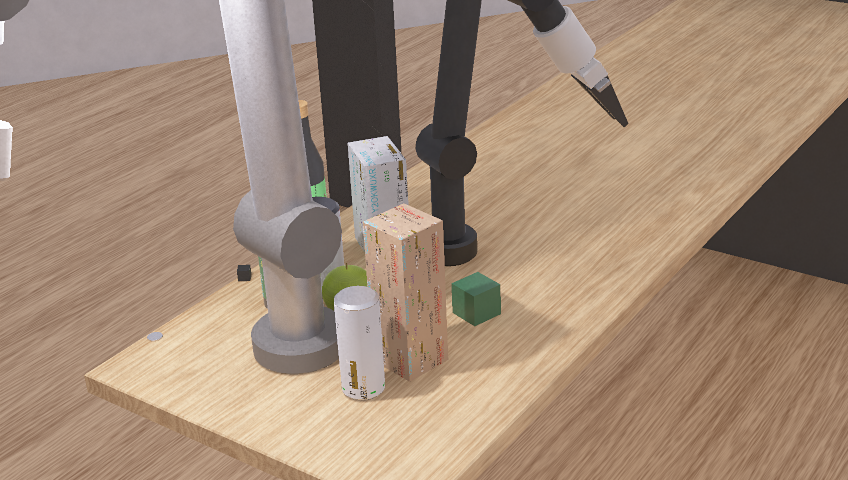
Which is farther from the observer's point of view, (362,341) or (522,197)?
(522,197)

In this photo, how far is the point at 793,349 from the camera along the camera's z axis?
275.9 cm

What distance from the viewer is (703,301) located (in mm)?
2963

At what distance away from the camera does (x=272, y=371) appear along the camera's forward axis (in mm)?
1491

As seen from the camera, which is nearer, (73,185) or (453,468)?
(453,468)

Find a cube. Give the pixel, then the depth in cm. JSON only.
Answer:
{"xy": [476, 298], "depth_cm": 154.7}

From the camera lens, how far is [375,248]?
1409 millimetres

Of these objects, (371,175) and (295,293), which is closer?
(295,293)

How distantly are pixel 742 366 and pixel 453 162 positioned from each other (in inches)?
52.44

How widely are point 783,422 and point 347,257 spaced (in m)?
1.223

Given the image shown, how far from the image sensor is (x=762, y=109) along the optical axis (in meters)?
2.178

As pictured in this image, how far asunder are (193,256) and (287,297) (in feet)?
6.200

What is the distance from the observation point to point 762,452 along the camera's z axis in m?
2.434

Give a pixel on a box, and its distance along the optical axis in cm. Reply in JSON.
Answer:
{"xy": [375, 180], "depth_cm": 166.5}

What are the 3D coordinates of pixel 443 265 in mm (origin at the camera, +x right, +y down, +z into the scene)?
(24, 31, 1431)

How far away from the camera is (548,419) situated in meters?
2.562

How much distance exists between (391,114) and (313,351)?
75.51 inches

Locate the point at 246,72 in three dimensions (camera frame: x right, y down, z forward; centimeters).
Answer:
(-19.7, -18.6, 131.4)

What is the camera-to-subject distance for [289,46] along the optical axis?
133.1 centimetres
